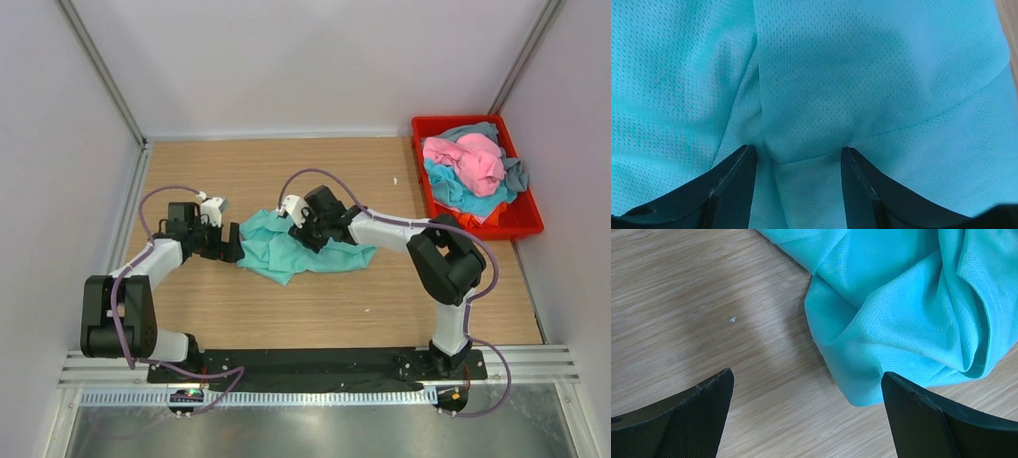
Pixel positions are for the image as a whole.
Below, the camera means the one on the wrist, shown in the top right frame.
Prompt: Left/right offset of the teal cloth at (869, 14) with respect to the end effector (inches)? Use a full sentence.
Response: The lateral shift required before the jaws line up with the teal cloth at (869, 14) is 1 inch to the right.

Prompt: Is the gripper going to be short of the teal cloth at (869, 14) even after moving 0.74 inches in the direction it points? Answer yes or no.
Response: Yes.

